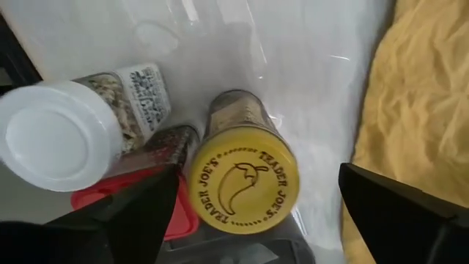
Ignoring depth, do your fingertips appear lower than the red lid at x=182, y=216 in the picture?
No.

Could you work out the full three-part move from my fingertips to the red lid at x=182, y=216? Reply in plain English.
Should be 4.4 centimetres left, 4.0 centimetres down and 1.8 centimetres forward.

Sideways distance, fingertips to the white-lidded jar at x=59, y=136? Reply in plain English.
8.0 centimetres left or so.

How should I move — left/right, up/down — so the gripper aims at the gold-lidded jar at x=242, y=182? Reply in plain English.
The move is 0.9 centimetres left and 0.0 centimetres down.

